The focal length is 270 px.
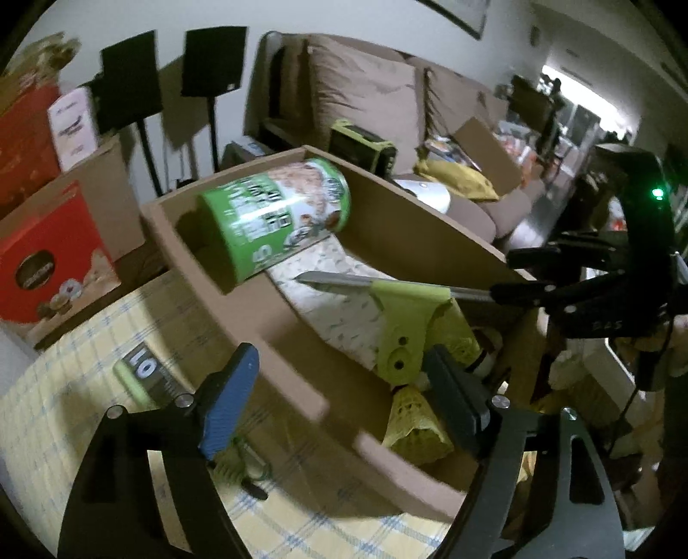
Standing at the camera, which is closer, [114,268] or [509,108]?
[114,268]

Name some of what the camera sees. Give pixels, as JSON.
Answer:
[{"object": "cardboard box", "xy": [275, 344]}, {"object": "yellow checked tablecloth", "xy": [86, 344]}]

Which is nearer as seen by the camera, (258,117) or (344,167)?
(344,167)

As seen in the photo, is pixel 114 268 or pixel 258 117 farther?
pixel 258 117

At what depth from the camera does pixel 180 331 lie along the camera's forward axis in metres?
0.23

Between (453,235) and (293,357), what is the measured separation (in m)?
0.20

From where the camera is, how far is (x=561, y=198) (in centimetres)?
255.7

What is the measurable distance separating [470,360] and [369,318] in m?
0.10

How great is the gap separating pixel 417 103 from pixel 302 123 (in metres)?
0.61

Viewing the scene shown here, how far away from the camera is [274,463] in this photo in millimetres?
166

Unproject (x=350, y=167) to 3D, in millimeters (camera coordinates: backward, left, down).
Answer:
(-310, -11, -137)

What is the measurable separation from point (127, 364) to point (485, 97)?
1.99m

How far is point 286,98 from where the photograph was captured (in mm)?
755

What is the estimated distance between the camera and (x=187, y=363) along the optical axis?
20.7cm

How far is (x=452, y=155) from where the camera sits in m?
0.93

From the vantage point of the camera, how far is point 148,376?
0.17m

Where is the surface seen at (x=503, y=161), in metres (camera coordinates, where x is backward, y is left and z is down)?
(-0.884, -0.677, -0.485)

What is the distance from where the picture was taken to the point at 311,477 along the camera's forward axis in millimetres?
163
